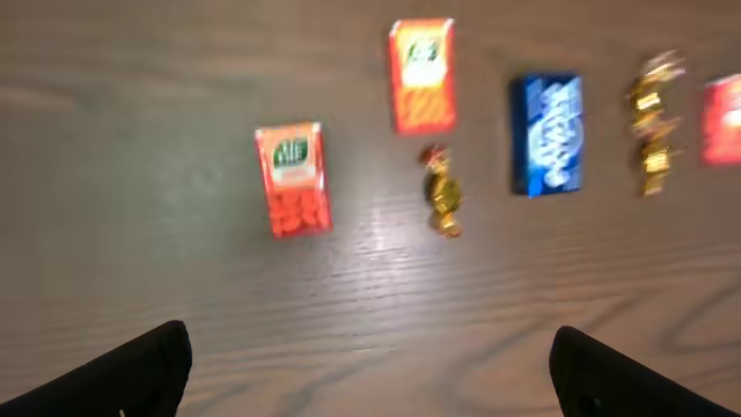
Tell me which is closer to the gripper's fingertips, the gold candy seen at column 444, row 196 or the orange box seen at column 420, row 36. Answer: the gold candy
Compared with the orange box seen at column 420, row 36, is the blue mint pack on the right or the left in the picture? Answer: right
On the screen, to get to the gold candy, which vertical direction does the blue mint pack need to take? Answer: down
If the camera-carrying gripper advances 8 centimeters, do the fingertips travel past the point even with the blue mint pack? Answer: no
